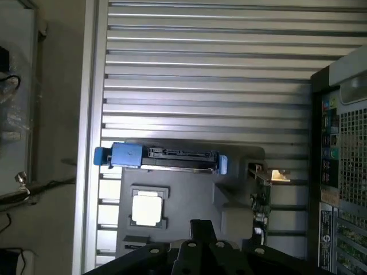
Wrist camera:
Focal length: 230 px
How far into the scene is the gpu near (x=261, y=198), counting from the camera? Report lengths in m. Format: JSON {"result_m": 0.288}
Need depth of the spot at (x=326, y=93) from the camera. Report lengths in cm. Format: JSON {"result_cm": 32.2}
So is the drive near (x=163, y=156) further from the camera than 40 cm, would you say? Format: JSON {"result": false}
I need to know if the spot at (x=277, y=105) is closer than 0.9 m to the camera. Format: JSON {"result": true}
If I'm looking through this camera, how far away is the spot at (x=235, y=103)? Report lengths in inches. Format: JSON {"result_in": 13.9}
